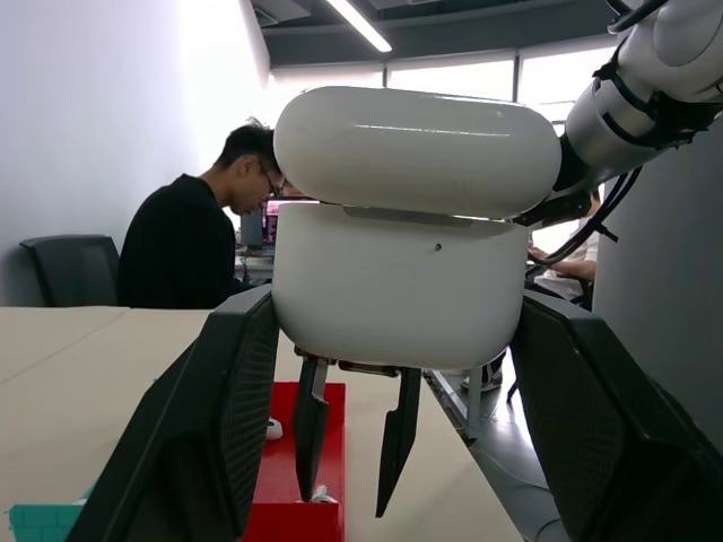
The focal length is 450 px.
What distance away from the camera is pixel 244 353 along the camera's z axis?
7.2 centimetres

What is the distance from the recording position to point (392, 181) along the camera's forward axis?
0.077 metres

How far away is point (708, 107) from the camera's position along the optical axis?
267 millimetres

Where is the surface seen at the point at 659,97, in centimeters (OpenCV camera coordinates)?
(18.7, -11.0, 27.3)

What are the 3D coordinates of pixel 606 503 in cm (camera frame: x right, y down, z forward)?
(3.5, 3.3, 6.3)

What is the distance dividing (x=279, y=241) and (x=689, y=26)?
0.901ft

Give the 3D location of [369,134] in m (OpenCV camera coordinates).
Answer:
(0.002, -0.023, 0.075)

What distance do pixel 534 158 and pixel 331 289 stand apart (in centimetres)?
4.4

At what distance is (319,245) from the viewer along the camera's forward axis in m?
0.086

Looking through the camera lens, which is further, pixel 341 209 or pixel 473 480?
pixel 473 480

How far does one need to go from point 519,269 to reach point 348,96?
46mm

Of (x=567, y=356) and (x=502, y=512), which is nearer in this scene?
(x=567, y=356)

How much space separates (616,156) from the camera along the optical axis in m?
0.312

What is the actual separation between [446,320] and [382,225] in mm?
22

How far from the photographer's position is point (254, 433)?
7.7cm

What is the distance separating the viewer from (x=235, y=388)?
0.218 feet

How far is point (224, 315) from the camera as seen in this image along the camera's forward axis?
7.9 cm

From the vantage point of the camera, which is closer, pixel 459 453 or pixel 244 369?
pixel 244 369

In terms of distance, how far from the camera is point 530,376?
8.6 cm

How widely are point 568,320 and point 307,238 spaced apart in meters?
0.050

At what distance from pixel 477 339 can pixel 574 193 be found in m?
0.320
